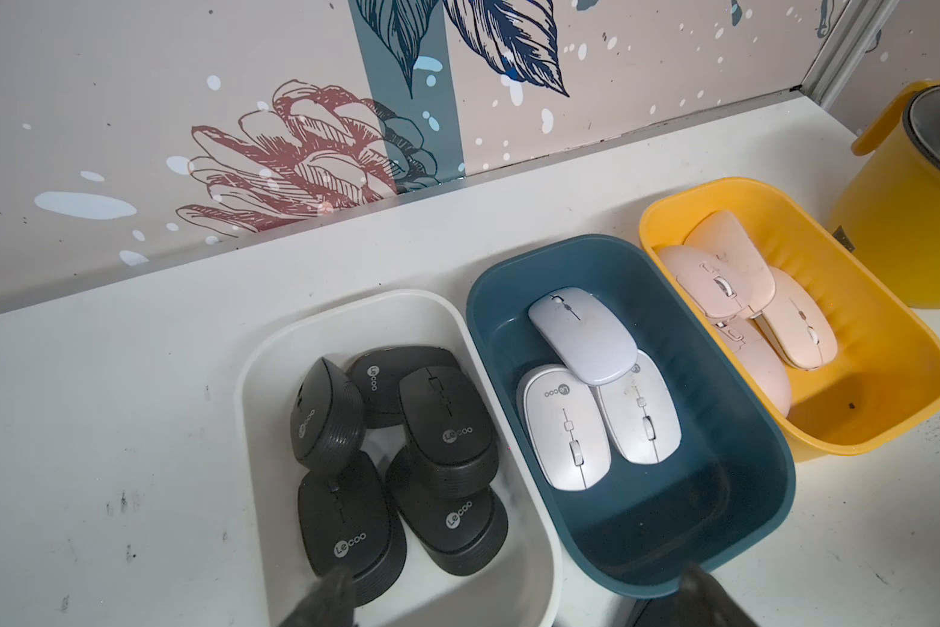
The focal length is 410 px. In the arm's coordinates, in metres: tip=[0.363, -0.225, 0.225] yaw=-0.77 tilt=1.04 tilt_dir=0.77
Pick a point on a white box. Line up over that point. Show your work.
White box: pixel (457, 618)
Spot straight below the gripper: (500, 612)
Offset right in the picture ≈ -0.028 m
Offset up in the picture ≈ -0.003 m
Picture right, in the arm's axes = (cos(yaw), sin(yaw)) = (cos(-0.77), sin(-0.77)) = (0.718, -0.696)
Picture up, in the arm's axes = (-sin(yaw), cos(yaw)) = (0.696, 0.718)
Move = offset right × picture right + offset up × picture up = -0.028 × (0.718, -0.696) + (-0.003) × (0.696, 0.718) = (-0.022, 0.017) m
Target = tip + move = (0.363, -0.225) + (-0.022, 0.017) = (0.341, -0.208) m
Distance to move = √((-0.022)² + 0.017²) = 0.028 m
Lined up to begin with (within 0.02 m)? 0.028 ≥ 0.02, so no
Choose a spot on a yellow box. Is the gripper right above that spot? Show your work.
Yellow box: pixel (888, 387)
Spot straight below the gripper: (500, 612)
Offset right in the picture ≈ 0.327 m
Offset up in the picture ≈ 0.150 m
Picture right, in the arm's axes = (cos(yaw), sin(yaw)) = (cos(-0.77), sin(-0.77)) = (0.718, -0.696)
Picture up, in the arm's axes = (-sin(yaw), cos(yaw)) = (0.696, 0.718)
Move = offset right × picture right + offset up × picture up = 0.327 × (0.718, -0.696) + 0.150 × (0.696, 0.718) = (0.339, -0.120) m
Target = tip + move = (0.363, -0.225) + (0.339, -0.120) = (0.702, -0.345) m
Distance to move = √(0.339² + (-0.120)²) = 0.360 m
Lined up (within 0.02 m)? 0.360 ≥ 0.02, so no
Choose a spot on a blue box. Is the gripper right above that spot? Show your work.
Blue box: pixel (750, 499)
Spot straight below the gripper: (500, 612)
Offset right in the picture ≈ 0.176 m
Offset up in the picture ≈ 0.062 m
Picture right, in the arm's axes = (cos(yaw), sin(yaw)) = (cos(-0.77), sin(-0.77)) = (0.718, -0.696)
Picture up, in the arm's axes = (-sin(yaw), cos(yaw)) = (0.696, 0.718)
Move = offset right × picture right + offset up × picture up = 0.176 × (0.718, -0.696) + 0.062 × (0.696, 0.718) = (0.170, -0.078) m
Target = tip + move = (0.363, -0.225) + (0.170, -0.078) = (0.533, -0.303) m
Distance to move = √(0.170² + (-0.078)²) = 0.187 m
Lined up (within 0.02 m)? 0.187 ≥ 0.02, so no
